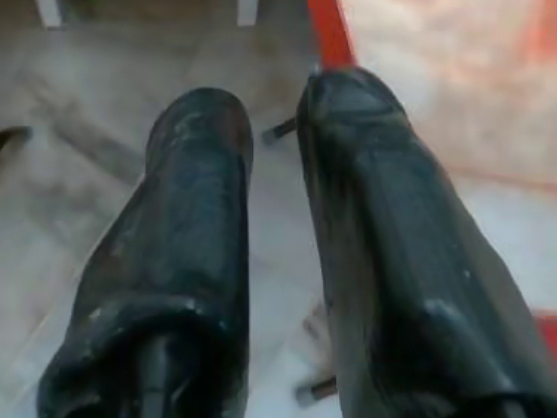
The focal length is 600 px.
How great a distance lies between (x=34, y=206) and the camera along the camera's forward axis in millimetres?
920

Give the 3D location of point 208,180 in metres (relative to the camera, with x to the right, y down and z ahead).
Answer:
(-0.008, -0.003, 0.068)

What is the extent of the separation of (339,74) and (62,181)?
92.9 cm

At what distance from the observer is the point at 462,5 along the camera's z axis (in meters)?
0.185

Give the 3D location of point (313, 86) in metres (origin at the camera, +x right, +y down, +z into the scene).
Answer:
(0.005, -0.020, 0.094)

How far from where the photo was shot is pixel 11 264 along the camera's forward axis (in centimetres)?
86.7

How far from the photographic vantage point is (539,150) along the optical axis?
0.538 feet

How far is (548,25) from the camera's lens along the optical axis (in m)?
0.186

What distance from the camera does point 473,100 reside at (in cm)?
16.9

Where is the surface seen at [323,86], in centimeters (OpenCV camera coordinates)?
(0.7, -1.9, 9.1)

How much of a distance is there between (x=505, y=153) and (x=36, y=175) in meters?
0.912

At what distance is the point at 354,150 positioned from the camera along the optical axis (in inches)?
2.87

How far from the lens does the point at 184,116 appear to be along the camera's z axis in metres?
0.084

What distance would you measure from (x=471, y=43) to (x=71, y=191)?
0.857 m

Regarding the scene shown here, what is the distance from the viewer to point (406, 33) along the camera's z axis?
6.99 inches
